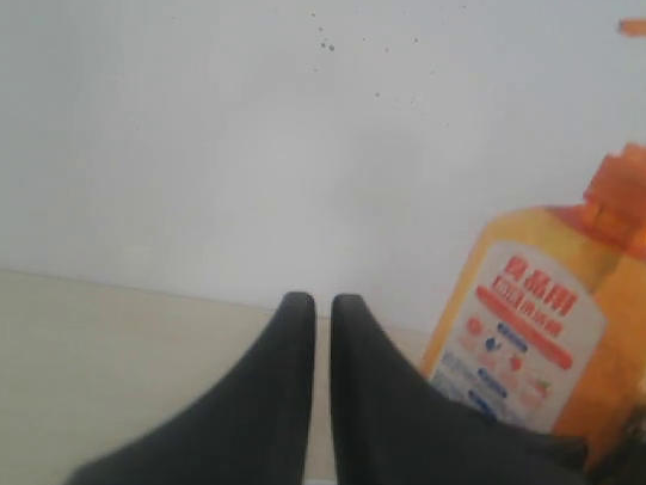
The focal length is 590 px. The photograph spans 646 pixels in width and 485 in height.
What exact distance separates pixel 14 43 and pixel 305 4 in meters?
0.313

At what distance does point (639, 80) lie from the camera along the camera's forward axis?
2.142ft

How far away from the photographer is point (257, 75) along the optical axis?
0.643 metres

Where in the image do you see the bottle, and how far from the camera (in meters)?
[573,347], 0.259 meters

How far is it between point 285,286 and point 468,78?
333mm

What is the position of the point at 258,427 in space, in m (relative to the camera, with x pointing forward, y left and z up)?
(0.069, 0.007, -0.021)

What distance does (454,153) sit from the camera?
0.683 meters

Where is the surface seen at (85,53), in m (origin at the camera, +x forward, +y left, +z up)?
(0.631, 0.257, 0.205)

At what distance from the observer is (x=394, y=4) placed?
61.6 cm

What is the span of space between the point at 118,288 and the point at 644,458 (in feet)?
2.044

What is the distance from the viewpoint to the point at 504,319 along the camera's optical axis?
0.907 ft

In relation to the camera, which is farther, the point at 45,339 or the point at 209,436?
the point at 45,339

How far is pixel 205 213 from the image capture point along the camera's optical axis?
27.82 inches

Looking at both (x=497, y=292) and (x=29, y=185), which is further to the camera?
(x=29, y=185)

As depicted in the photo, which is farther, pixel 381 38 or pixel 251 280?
pixel 251 280

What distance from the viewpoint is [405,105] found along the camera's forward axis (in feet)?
2.163

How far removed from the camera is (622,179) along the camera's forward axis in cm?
24.9

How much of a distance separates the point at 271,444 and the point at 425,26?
24.74 inches
